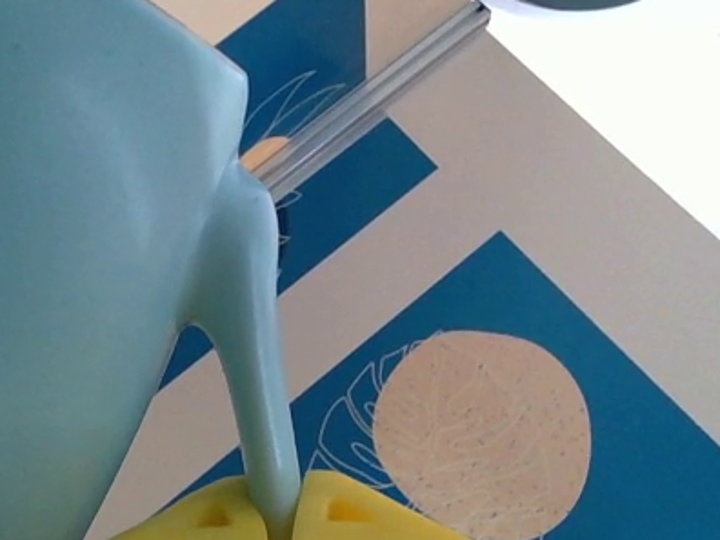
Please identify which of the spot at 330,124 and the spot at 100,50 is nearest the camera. The spot at 100,50
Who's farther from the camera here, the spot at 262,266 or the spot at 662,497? The spot at 662,497
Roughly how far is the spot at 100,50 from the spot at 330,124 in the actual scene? 85.4 centimetres
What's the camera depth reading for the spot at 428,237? 90.2 centimetres
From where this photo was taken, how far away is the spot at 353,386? 84.6 centimetres
